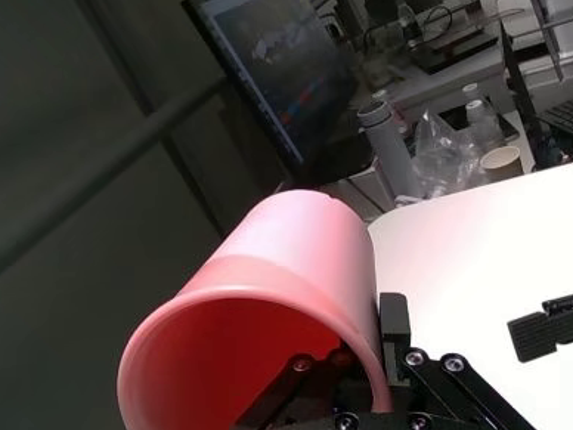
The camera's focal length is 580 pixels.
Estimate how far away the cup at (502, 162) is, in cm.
101.1
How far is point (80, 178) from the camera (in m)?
0.81
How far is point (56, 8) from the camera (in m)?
1.22
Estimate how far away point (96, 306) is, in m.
1.03
